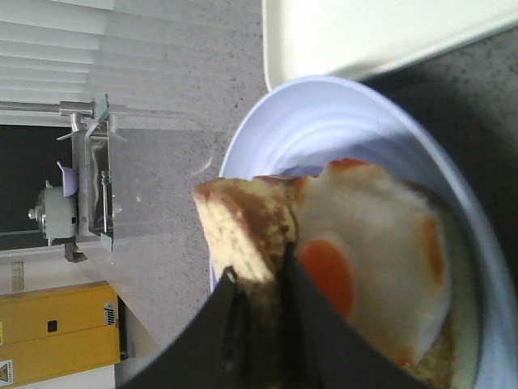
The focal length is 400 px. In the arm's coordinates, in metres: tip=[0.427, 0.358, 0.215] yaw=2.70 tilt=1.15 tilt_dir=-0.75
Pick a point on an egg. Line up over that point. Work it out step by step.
Egg: pixel (372, 267)
Spot straight below the gripper: (426, 263)
Error right in the image: about 0.015 m (measured in the arm's xy plane; from this camera angle, the point appears left of the landing spot)
Error up in the image: about 0.007 m
Image right, in the arm's axes = (cos(yaw), sin(yaw)) = (cos(2.70), sin(2.70)) = (-0.904, 0.427)
Image up, in the arm's axes = (-sin(yaw), cos(yaw)) = (-0.427, -0.904)
Move = error right * image right + error up * image up = 0.015 * (-0.904, 0.427) + 0.007 * (-0.427, -0.904) = (-0.017, 0.000) m
Target = tip + move = (0.427, 0.358) + (-0.017, 0.000) = (0.410, 0.358) m
Length of the move = sqrt((-0.017)^2 + 0.000^2) = 0.017 m
Lined up before the move (within 0.02 m)? 0.017 < 0.02, so yes
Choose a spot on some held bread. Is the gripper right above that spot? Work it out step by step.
Held bread: pixel (244, 232)
Spot straight below the gripper: (426, 263)
Error right in the image: about 0.016 m (measured in the arm's xy plane; from this camera angle, the point appears left of the landing spot)
Error up in the image: about 0.022 m
Image right, in the arm's axes = (cos(yaw), sin(yaw)) = (cos(2.70), sin(2.70)) = (-0.904, 0.427)
Image up, in the arm's axes = (-sin(yaw), cos(yaw)) = (-0.427, -0.904)
Move = error right * image right + error up * image up = 0.016 * (-0.904, 0.427) + 0.022 * (-0.427, -0.904) = (-0.024, -0.013) m
Target = tip + move = (0.427, 0.358) + (-0.024, -0.013) = (0.403, 0.345) m
Length of the move = sqrt((-0.024)^2 + (-0.013)^2) = 0.027 m
Lined up (within 0.02 m)? 0.027 >= 0.02, so no
